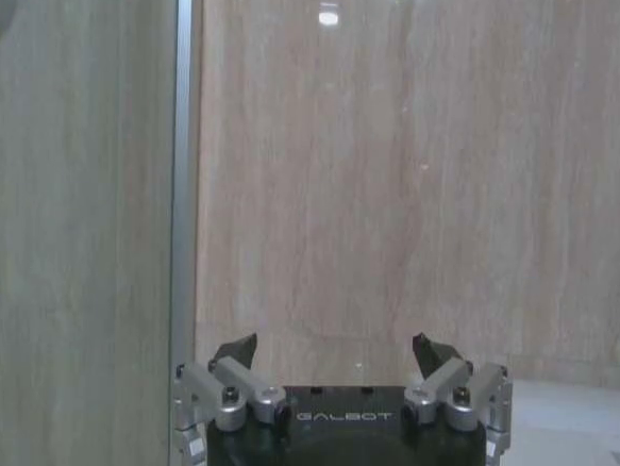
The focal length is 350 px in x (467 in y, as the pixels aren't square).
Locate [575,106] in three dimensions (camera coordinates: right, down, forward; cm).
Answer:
(45.0, -16.1, 56.7)

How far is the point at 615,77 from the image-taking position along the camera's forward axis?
0.562 m

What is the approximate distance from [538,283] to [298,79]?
487mm

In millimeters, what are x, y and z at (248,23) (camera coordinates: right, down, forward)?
(-104, -263, 587)

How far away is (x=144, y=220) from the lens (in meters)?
0.582

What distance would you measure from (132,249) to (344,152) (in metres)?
0.375

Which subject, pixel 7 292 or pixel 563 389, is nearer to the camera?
pixel 563 389

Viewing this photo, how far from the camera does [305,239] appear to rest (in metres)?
0.586

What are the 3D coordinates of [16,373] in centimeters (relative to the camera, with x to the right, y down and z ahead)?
(-51.1, 18.4, 61.4)

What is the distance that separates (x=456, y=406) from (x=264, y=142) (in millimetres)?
512

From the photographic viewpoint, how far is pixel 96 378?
23.73 inches

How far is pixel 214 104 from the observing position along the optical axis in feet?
1.934

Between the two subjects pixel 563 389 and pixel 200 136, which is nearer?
pixel 563 389

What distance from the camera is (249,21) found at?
587 mm

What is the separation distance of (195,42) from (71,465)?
589 mm

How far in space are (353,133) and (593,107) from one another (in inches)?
16.11

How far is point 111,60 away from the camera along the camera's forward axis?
0.590 metres

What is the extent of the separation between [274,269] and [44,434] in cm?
46.5

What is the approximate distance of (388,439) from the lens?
110mm

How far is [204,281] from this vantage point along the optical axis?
58.9 centimetres
